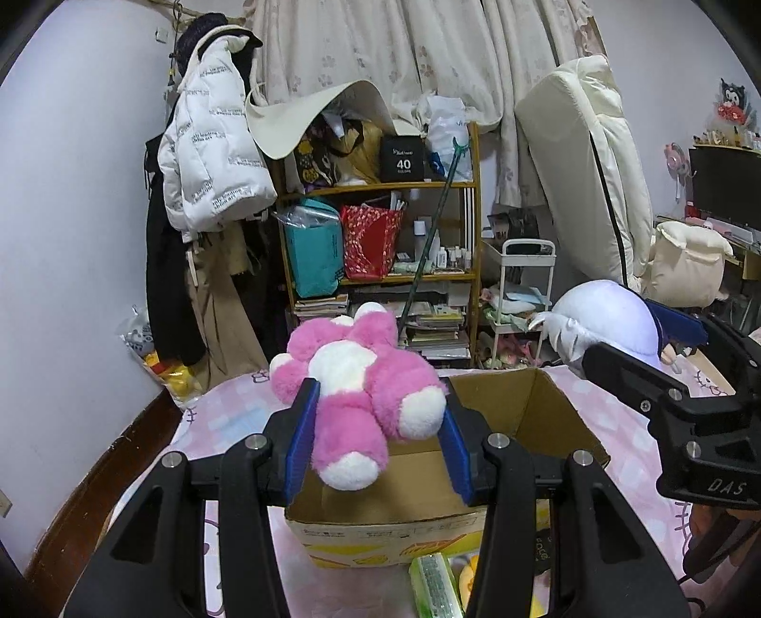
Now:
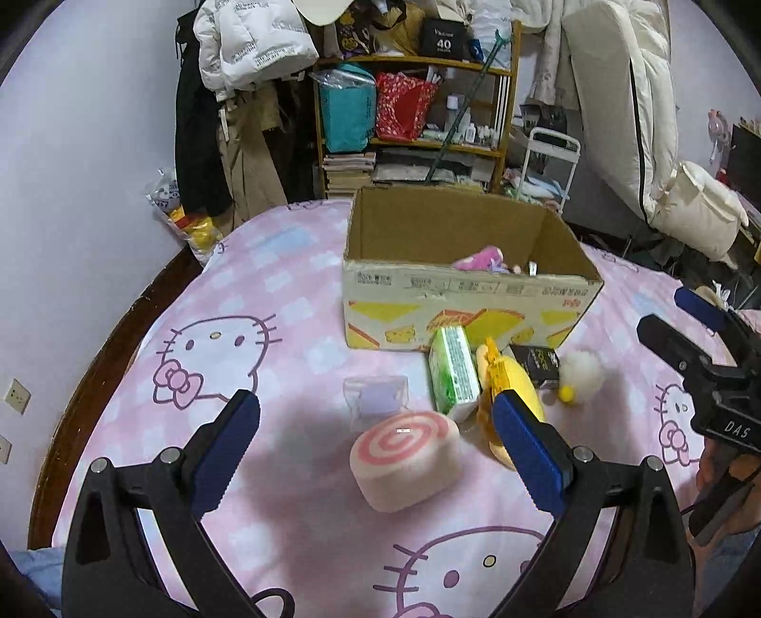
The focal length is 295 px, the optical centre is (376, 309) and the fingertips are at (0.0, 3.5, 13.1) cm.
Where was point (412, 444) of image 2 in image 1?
out of view
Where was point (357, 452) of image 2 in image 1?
out of view
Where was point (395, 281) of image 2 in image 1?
[348, 534]
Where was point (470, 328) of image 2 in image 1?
[450, 548]
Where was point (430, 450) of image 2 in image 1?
out of view
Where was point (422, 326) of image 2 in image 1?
[394, 554]
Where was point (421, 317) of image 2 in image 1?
[390, 550]
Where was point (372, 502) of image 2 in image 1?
out of view
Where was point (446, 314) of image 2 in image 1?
[418, 545]
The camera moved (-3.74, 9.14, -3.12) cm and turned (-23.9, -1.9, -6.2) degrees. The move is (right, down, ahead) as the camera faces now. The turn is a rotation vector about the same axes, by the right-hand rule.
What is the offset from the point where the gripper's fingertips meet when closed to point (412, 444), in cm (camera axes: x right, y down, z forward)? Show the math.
In image 1: out of view, so can't triangulate
Depth ≈ 18.1 cm
Right of the camera ≈ 2.4 cm
Down from the camera ≈ 9.0 cm
From the fingertips = (right, down, depth) - fingertips = (2.4, 9.0, 18.1) - (0.0, 3.5, 13.1) = (2.4, 5.5, 5.0) cm
Would the fingertips close on that exact spot? no
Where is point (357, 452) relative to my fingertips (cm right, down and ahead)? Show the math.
In image 1: out of view, so can't triangulate
Depth ≈ 18.7 cm
Right of the camera ≈ -1.3 cm
Down from the camera ≈ 9.9 cm
From the fingertips = (right, down, depth) - fingertips = (-1.3, 9.9, 18.7) - (0.0, 3.5, 13.1) = (-1.3, 6.4, 5.6) cm
Would the fingertips close on that exact spot? no
